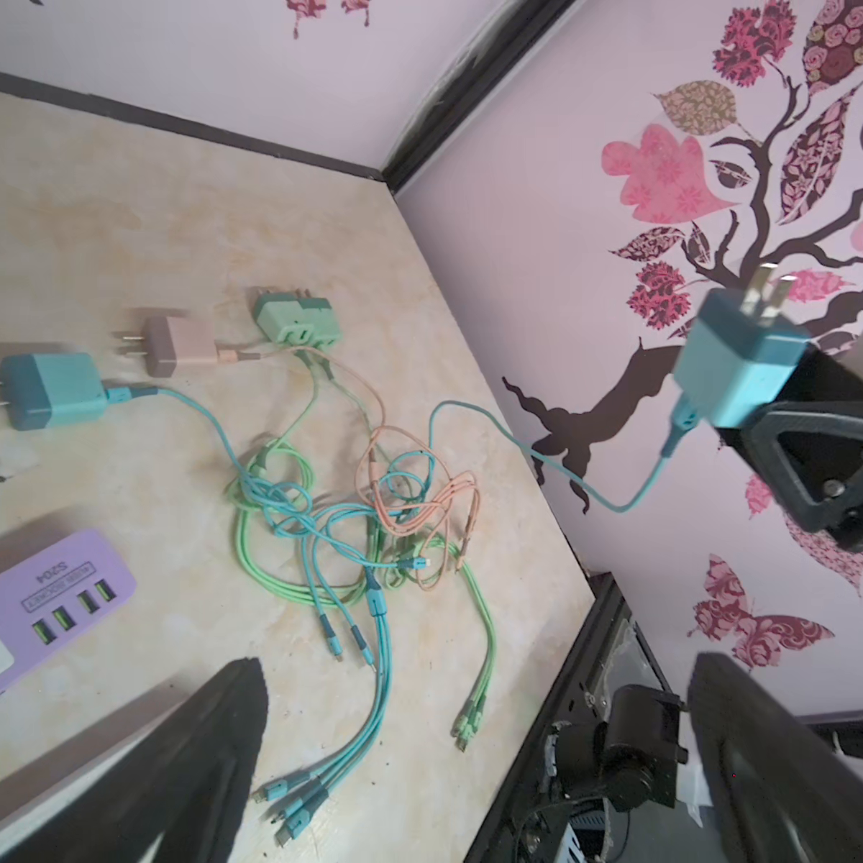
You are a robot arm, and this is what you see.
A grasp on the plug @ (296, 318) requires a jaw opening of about 8.4 centimeters.
